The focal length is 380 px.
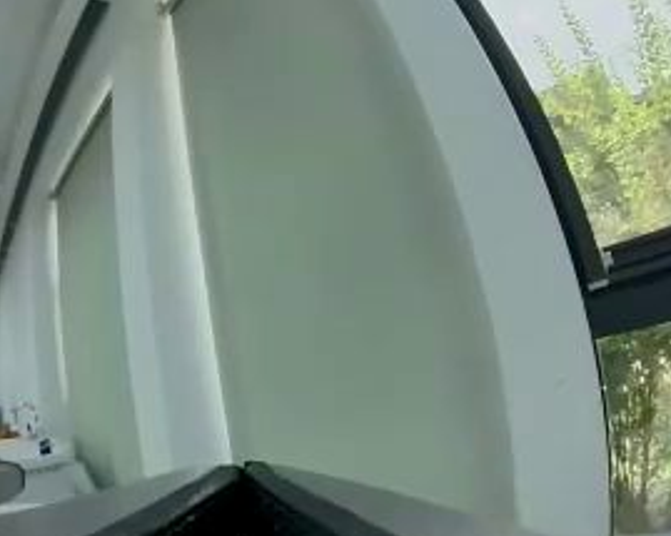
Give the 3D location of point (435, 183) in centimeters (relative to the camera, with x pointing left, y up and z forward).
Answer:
(-18.6, 15.4, 70.3)

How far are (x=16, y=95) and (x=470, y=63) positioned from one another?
106.32 inches

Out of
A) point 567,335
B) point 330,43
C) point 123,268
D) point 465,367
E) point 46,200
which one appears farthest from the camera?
point 46,200

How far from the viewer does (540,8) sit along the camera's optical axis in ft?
2.319

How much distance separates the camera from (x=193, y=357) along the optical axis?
103.3 cm

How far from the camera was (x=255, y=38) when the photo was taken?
3.332 feet

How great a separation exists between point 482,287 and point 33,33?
8.072 ft

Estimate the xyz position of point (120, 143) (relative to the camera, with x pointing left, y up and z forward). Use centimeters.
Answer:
(76.3, 47.0, 118.8)

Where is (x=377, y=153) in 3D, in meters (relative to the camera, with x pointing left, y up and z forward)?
(-0.092, 0.234, 0.776)

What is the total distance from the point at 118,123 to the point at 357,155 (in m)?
0.995

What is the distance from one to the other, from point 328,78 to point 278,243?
41.9 centimetres

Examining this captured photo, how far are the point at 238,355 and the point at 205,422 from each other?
229mm

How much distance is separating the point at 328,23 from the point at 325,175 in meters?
0.393

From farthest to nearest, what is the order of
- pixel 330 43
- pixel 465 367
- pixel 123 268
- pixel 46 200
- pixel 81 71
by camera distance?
pixel 46 200 → pixel 81 71 → pixel 123 268 → pixel 330 43 → pixel 465 367

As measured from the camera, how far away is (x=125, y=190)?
113.0 cm

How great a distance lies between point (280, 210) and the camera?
937 mm

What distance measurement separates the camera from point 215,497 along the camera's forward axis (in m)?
0.084

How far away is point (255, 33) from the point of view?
101.7cm

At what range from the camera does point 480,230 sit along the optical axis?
1.955ft

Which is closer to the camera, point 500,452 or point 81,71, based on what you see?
point 500,452

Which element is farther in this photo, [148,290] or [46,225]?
[46,225]

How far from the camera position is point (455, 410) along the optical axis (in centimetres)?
66.1

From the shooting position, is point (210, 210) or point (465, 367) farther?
point (210, 210)
